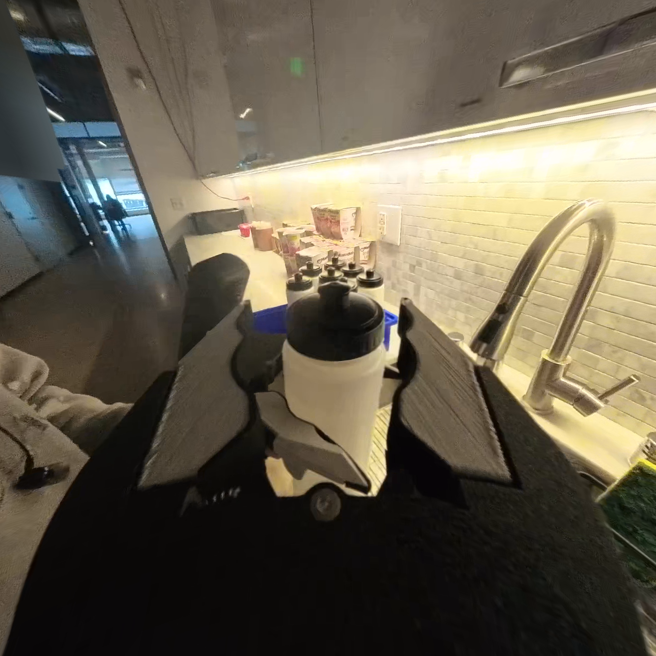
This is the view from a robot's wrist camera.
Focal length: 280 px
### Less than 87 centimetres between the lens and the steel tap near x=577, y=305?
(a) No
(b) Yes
(b) Yes

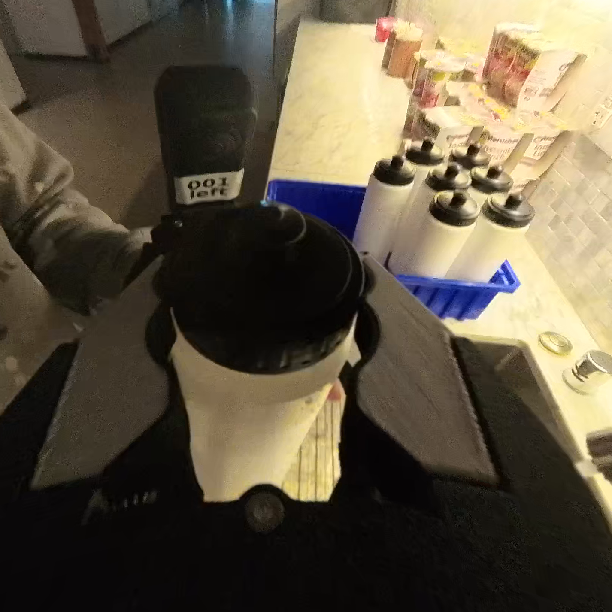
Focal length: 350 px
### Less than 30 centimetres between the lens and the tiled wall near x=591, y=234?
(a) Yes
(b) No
(b) No

